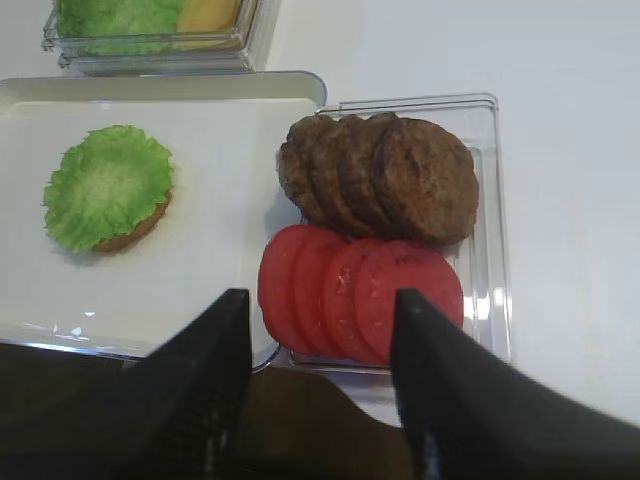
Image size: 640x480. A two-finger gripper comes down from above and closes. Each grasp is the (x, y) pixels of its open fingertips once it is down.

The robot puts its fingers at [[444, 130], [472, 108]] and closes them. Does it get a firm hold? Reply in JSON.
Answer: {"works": false, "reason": "finger_hits_object"}

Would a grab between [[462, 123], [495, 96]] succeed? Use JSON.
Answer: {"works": true}

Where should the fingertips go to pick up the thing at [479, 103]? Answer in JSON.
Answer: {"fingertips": [[458, 135], [507, 85]]}

